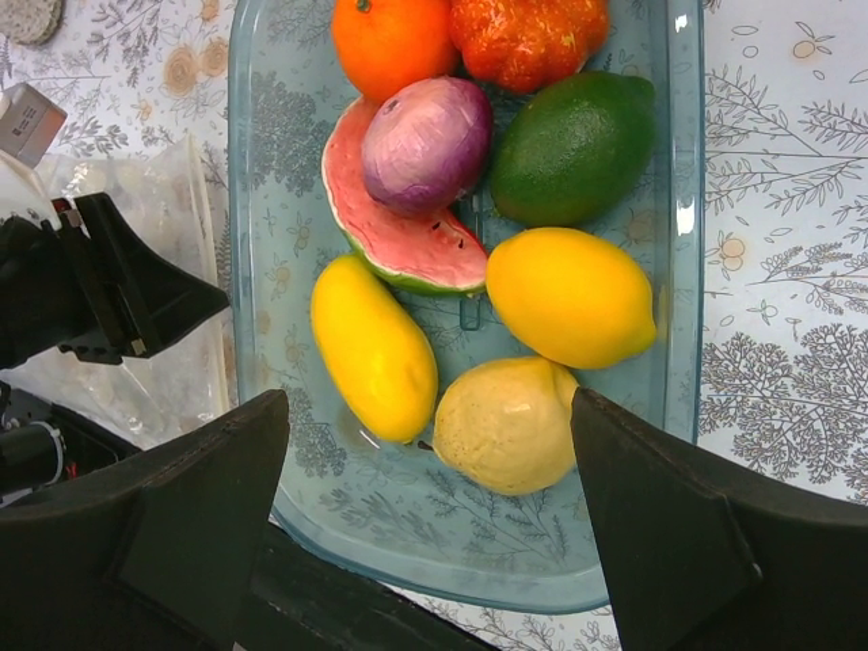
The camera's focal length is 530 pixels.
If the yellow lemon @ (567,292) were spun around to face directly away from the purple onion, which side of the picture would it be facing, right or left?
Right.
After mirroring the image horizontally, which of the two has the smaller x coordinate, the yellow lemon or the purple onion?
The yellow lemon.
